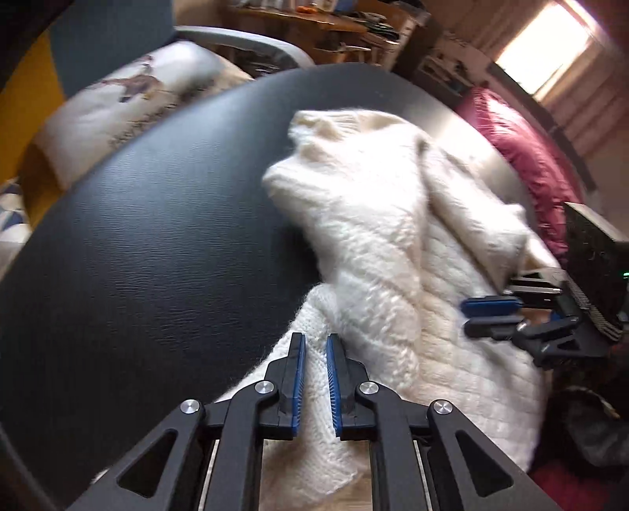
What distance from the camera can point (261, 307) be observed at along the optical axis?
0.164 meters

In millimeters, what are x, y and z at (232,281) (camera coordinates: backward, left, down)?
(-165, 58, 6)

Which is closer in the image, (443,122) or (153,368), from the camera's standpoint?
(153,368)

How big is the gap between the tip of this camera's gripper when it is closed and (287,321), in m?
0.038

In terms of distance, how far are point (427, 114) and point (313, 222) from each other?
442 millimetres

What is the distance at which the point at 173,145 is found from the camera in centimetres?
19.2

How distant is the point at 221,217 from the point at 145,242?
0.066m

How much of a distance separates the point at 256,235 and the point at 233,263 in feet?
0.093

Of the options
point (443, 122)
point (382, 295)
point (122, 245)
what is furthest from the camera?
point (443, 122)

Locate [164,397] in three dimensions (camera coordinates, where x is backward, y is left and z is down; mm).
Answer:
(-124, 100, 83)

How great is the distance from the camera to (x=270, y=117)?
0.240m

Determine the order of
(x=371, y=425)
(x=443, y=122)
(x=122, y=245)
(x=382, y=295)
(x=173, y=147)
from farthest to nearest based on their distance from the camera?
(x=443, y=122) → (x=173, y=147) → (x=122, y=245) → (x=382, y=295) → (x=371, y=425)

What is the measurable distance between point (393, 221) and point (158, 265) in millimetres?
165

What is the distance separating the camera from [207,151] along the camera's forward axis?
7.86 inches

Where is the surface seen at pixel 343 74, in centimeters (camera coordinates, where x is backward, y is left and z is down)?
(-35.0, -5.8, -38.7)

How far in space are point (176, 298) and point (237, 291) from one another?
0.149ft

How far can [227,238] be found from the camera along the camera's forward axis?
0.175 meters

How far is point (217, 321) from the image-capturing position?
0.153m

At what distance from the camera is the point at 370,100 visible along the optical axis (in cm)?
32.5

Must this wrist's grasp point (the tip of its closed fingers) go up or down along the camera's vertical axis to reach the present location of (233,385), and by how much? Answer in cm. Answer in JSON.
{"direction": "down", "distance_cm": 3.9}

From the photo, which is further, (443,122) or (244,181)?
(443,122)

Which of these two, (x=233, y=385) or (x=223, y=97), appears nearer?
(x=233, y=385)

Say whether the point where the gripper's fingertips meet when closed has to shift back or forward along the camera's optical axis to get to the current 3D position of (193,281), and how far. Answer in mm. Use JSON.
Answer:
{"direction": "forward", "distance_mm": 27}

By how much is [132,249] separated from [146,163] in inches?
3.72

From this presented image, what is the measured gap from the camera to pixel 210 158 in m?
0.197

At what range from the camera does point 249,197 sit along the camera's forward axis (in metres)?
0.192

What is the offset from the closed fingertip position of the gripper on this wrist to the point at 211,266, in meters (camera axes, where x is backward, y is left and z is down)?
(-0.035, 0.075, -0.040)
